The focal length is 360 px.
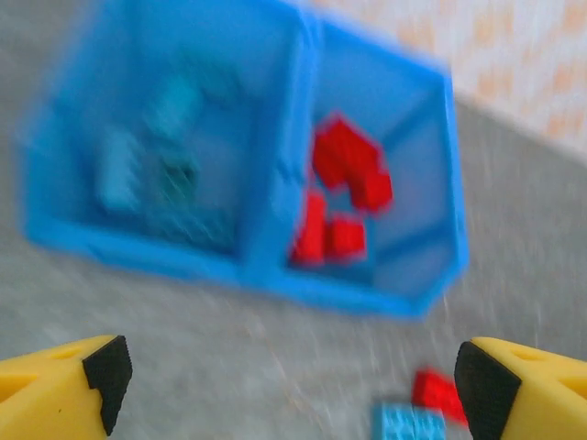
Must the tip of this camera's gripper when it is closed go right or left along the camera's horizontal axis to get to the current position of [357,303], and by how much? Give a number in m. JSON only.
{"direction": "right", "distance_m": 0.056}

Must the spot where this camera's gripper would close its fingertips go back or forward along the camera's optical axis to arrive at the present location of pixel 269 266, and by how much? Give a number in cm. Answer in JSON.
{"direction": "forward", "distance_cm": 16.5}

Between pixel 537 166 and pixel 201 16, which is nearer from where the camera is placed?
pixel 201 16

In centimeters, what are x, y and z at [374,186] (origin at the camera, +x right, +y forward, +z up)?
(8.8, 37.1, 3.5)

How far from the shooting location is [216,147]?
0.36 m

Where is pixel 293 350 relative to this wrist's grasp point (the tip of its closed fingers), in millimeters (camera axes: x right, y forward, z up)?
(2, 223, -80)

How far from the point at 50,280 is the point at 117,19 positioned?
20.1 cm

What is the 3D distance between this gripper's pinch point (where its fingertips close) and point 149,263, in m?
0.19

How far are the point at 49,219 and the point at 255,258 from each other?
0.436 ft

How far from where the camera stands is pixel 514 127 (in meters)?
0.57

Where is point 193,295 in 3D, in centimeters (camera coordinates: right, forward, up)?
(-8.0, 30.2, -6.3)

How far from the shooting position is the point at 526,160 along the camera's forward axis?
0.55 metres

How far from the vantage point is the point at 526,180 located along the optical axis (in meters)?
0.54

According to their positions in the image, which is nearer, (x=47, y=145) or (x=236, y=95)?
(x=47, y=145)

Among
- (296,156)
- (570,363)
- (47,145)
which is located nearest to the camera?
(570,363)

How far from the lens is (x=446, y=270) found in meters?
0.28

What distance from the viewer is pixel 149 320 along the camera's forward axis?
283mm

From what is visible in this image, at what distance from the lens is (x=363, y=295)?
0.30 meters

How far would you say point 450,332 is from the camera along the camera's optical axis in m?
0.39

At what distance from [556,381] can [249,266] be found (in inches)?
8.05

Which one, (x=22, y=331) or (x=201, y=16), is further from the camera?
(x=201, y=16)

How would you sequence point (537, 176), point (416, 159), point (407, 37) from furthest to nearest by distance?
point (537, 176) > point (407, 37) > point (416, 159)

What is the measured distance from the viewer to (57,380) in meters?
0.07

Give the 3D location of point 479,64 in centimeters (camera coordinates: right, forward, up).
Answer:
(26.8, 50.4, 22.1)

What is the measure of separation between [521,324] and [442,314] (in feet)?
0.40

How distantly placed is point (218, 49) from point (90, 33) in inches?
5.66
